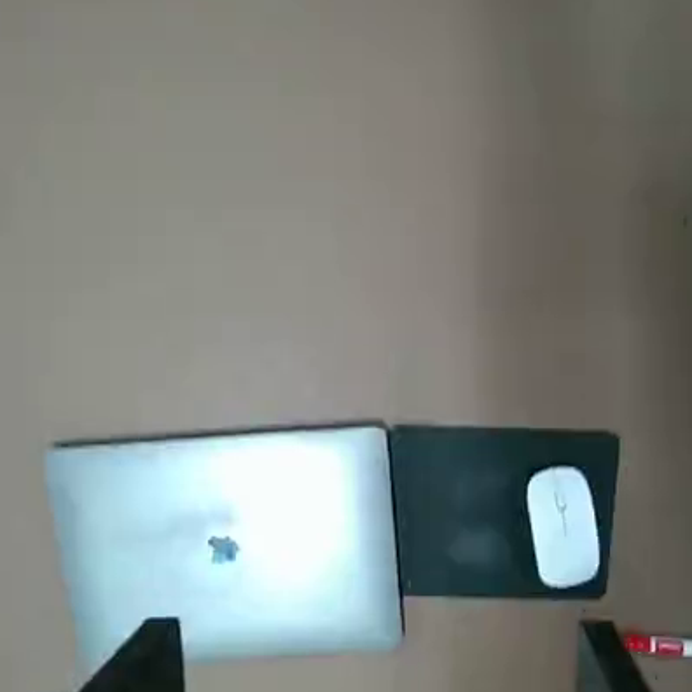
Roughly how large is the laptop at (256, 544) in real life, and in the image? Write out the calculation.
True span ≈ 30.5 cm
Endpoints: (62, 557), (393, 536)
Span in pixels = sqrt((393 - 62)^2 + (557 - 536)^2) = 332 px
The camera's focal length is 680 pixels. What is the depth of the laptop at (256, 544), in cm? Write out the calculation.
Distance from the camera = focal length * true span / span in pixels = 680 * 30.5 / 332 = 62.5 cm
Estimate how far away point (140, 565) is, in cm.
61.9
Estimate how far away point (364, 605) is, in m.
0.631
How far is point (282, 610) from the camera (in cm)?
62.9
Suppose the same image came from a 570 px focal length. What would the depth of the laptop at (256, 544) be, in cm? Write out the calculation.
Distance from the camera = focal length * true span / span in pixels = 570 * 30.5 / 332 = 52.4 cm
